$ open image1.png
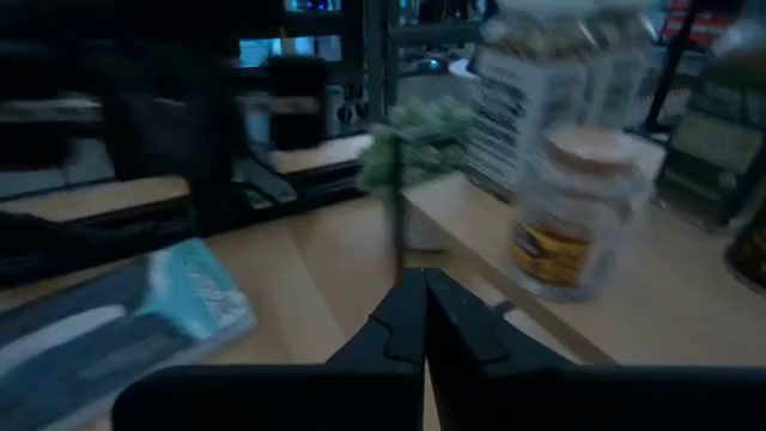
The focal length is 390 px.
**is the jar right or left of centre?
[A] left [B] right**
[B] right

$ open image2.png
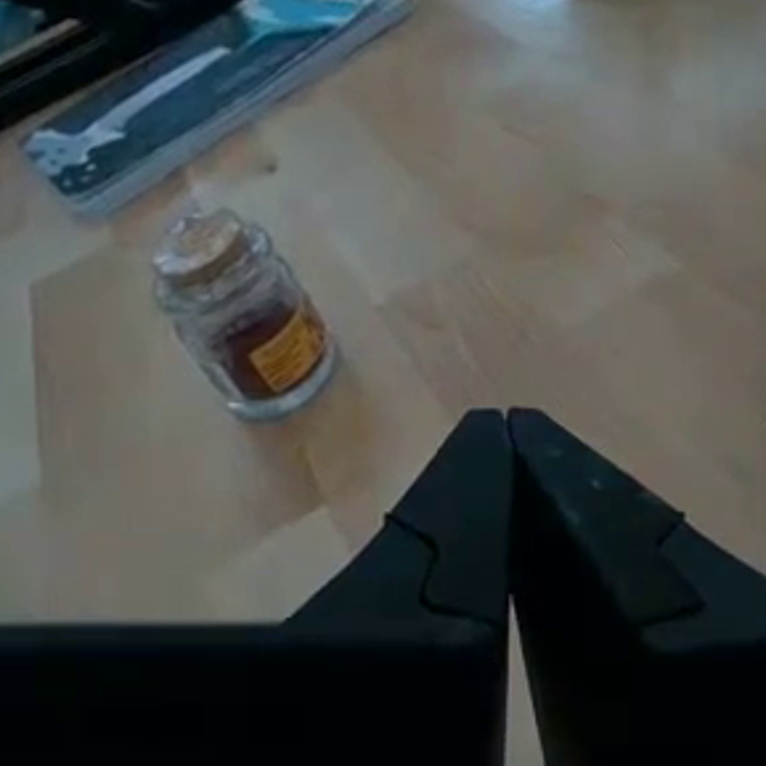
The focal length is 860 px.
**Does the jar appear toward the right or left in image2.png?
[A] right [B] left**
[B] left

